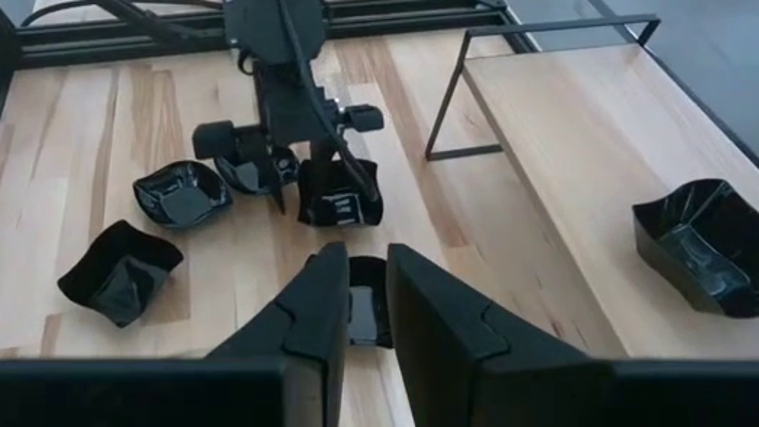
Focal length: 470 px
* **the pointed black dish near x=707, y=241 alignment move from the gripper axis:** 0.252 meters to the right / 0.097 meters down
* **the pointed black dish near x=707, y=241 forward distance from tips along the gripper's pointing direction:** 0.189 meters
